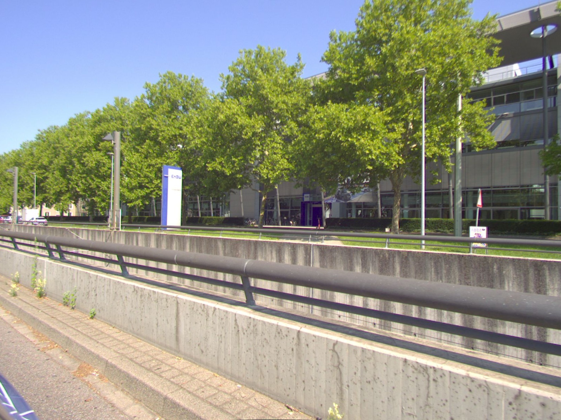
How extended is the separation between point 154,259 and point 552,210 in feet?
125

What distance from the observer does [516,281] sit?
26.7 ft

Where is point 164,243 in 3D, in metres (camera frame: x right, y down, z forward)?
(-5.90, 1.67, 17.77)

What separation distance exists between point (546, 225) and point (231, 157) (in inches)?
939

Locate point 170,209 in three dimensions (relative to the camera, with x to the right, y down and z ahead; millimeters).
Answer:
(-10449, -91, 32937)

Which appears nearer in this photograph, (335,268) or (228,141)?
(335,268)

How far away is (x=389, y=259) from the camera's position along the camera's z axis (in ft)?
33.1

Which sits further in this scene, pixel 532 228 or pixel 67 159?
pixel 67 159

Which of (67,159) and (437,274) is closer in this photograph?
(437,274)

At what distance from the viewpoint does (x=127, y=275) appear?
66.0 ft

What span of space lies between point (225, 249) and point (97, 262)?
1288 cm

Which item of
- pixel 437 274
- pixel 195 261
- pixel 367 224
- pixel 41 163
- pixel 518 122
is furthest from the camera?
pixel 41 163

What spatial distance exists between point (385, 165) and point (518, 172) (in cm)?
2232

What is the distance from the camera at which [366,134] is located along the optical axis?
19268 millimetres

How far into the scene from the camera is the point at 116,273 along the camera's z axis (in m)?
21.2

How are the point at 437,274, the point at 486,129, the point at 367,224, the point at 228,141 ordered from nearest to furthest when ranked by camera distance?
the point at 437,274, the point at 486,129, the point at 228,141, the point at 367,224

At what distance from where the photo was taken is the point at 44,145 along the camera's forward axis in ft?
220

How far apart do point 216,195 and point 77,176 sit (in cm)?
2551

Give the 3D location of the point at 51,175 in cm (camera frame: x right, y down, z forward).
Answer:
(-4392, -648, 6637)

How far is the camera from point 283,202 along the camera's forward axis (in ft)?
218

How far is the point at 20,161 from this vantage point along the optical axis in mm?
74779

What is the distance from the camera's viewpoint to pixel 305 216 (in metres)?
53.9

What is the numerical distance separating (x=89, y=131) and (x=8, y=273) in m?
51.3
